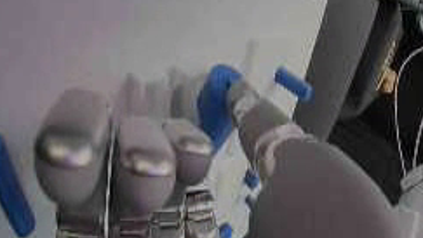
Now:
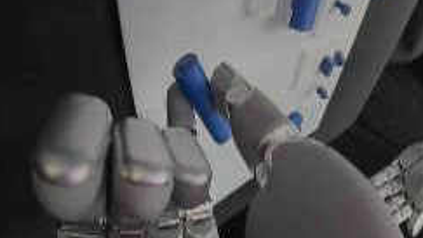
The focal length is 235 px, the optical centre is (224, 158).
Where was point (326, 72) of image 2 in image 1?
[250, 189]
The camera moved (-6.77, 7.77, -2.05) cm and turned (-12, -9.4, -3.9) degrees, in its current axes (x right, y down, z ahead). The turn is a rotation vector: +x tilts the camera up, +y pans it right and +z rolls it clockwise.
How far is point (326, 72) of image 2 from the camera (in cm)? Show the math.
Same point in image 1: (250, 189)
Lens distortion: too large to triangulate
Estimated depth ≈ 32.6 cm
